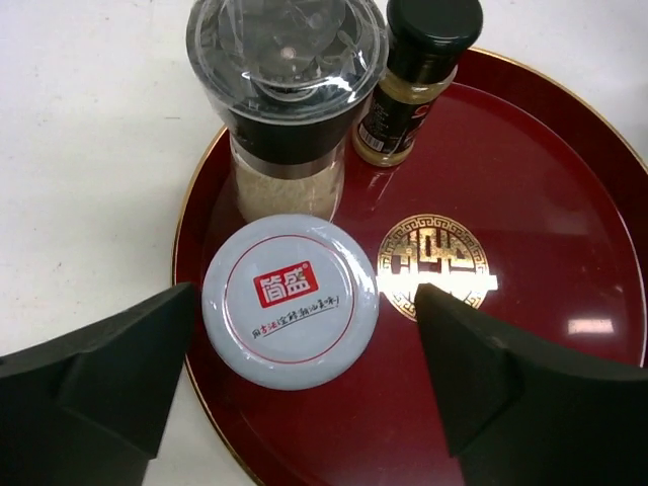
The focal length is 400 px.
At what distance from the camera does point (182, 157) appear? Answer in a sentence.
The camera sees point (182, 157) at a depth of 25.3 centimeters.
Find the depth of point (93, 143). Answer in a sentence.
From the viewpoint of this photo, point (93, 143) is 25.1 centimeters away.
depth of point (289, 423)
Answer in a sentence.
Point (289, 423) has a depth from the camera of 21.3 centimeters.
